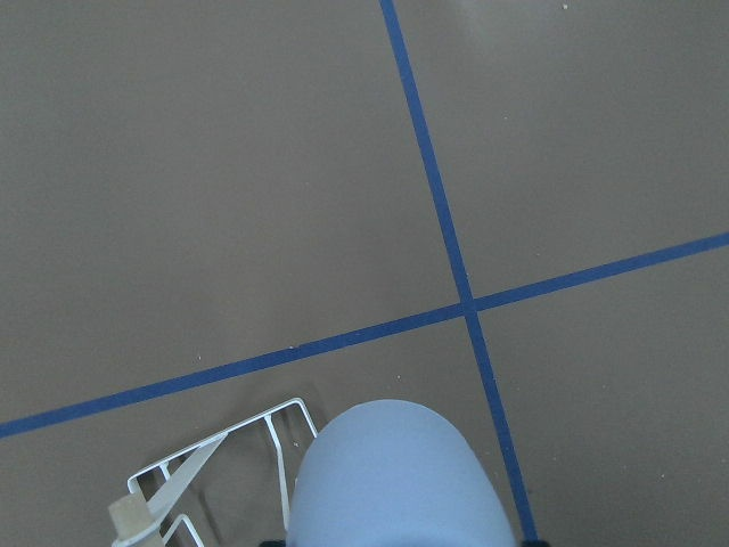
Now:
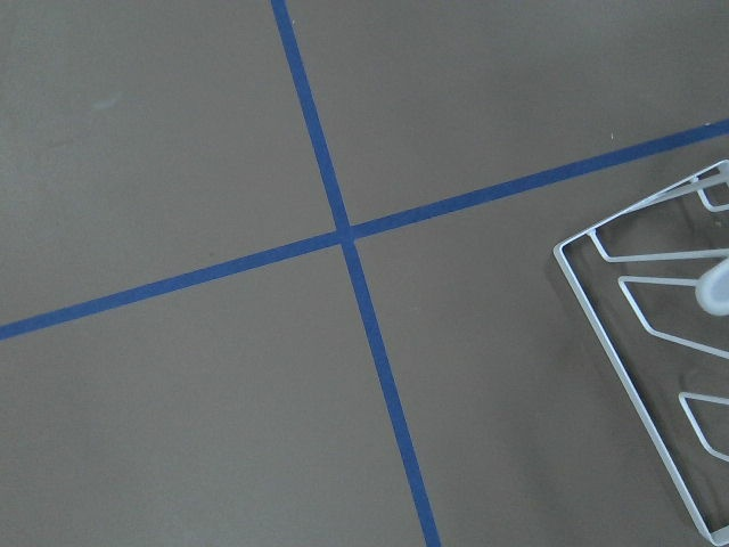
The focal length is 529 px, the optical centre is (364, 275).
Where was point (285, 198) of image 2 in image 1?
out of view
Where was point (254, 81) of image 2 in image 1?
out of view
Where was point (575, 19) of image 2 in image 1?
[170, 248]
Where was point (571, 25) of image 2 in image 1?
[165, 253]
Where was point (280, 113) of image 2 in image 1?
out of view
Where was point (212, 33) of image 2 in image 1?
out of view
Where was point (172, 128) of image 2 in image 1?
out of view
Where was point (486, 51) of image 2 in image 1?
[80, 275]
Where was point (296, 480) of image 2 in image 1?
out of view
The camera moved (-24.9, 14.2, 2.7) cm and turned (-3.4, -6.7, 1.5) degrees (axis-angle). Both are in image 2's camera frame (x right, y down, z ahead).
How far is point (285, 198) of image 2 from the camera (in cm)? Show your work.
In image 1: out of view, so can't triangulate
Depth by eye: about 38.5 cm
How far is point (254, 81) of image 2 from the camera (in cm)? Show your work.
In image 1: out of view, so can't triangulate
Depth by eye: about 38.8 cm
